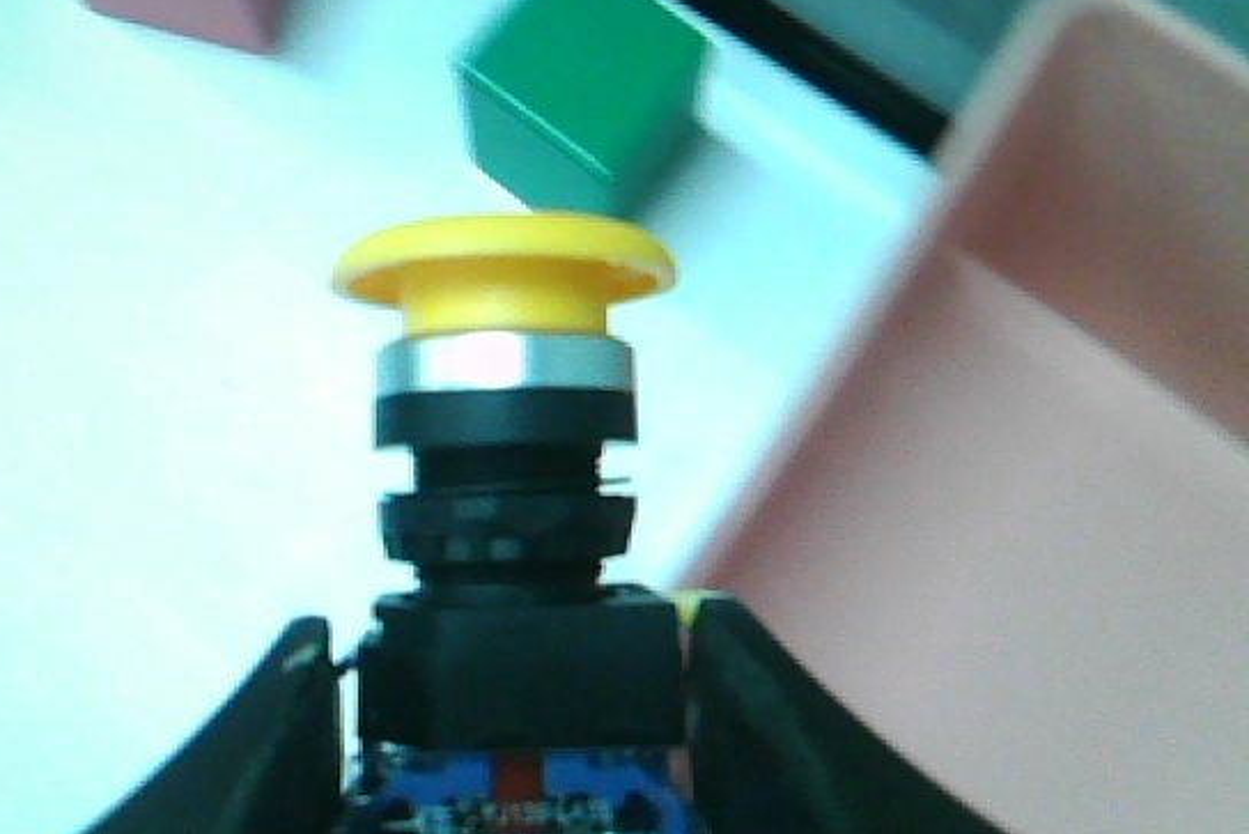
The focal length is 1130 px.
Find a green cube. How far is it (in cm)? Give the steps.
Location: (577, 81)
Edge pixels: (491, 26), (669, 160)
Apparent span = √((669 − 491)² + (160 − 26)²) = 223 px
True span ≈ 6.0 cm
Distance from the camera = focal length × true span / apparent span = 1130 × 6.0 / 223 = 30.4 cm
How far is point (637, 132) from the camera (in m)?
0.28
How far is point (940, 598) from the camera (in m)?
0.30
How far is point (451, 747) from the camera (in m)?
0.09
